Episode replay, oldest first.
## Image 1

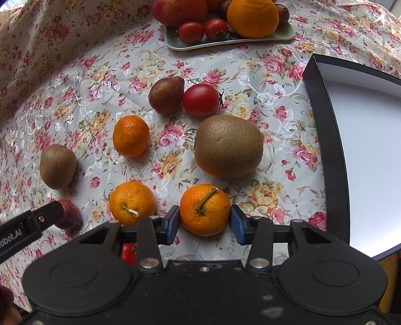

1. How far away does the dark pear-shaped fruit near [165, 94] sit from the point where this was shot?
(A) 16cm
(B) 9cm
(A) 16cm
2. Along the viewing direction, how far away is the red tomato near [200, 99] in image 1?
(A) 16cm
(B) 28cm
(A) 16cm
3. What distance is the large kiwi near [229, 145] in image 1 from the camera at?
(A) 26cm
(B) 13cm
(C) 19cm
(B) 13cm
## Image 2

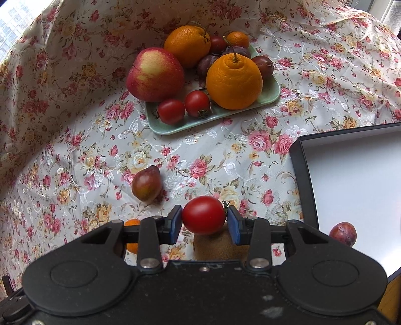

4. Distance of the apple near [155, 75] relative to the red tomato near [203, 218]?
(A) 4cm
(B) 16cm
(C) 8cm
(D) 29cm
(B) 16cm
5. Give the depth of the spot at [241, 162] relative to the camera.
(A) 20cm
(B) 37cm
(A) 20cm
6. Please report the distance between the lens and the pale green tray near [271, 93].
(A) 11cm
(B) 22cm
(B) 22cm
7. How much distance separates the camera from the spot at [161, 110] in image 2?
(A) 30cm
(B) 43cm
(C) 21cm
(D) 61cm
(C) 21cm
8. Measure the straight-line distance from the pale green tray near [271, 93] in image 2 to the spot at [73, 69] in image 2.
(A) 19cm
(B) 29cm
(B) 29cm
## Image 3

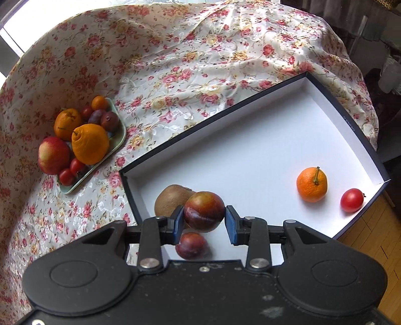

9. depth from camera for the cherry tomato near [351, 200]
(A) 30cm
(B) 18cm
(B) 18cm
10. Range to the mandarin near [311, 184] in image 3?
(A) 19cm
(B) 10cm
(A) 19cm
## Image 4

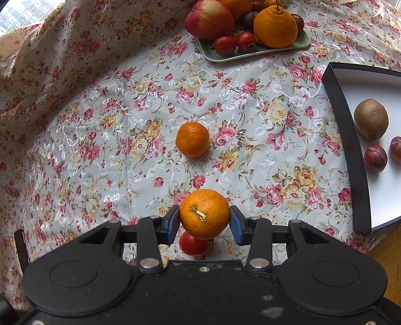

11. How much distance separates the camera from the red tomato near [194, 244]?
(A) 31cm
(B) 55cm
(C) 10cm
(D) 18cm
(D) 18cm
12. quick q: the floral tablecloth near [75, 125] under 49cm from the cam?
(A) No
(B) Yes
(B) Yes
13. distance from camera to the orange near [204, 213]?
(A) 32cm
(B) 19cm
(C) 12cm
(C) 12cm
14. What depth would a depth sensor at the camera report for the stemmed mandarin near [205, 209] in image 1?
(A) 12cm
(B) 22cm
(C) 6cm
(A) 12cm
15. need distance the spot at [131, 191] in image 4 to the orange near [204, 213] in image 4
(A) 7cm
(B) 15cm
(B) 15cm
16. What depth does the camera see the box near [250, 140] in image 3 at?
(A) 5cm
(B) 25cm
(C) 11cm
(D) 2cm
(B) 25cm
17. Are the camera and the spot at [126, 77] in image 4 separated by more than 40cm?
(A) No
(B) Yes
(A) No
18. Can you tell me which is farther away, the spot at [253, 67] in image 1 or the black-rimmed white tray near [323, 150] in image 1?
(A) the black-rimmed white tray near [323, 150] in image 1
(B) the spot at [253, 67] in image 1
(B) the spot at [253, 67] in image 1
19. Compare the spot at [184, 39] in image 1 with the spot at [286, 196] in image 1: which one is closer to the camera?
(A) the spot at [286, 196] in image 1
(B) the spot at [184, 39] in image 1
(A) the spot at [286, 196] in image 1
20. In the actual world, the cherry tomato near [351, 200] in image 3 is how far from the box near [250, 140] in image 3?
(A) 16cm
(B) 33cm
(A) 16cm
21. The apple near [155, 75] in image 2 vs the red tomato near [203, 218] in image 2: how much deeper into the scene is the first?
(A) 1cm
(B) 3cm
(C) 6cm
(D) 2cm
(C) 6cm
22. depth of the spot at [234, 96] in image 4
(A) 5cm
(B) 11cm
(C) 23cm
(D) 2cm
(C) 23cm
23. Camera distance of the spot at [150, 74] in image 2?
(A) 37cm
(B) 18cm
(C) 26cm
(B) 18cm
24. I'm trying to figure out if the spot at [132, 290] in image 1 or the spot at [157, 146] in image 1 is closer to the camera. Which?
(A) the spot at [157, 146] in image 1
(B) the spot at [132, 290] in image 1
(B) the spot at [132, 290] in image 1
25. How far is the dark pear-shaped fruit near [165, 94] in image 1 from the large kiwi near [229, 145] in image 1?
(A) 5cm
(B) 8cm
(B) 8cm
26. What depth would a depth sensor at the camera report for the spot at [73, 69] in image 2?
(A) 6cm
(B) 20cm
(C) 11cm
(B) 20cm
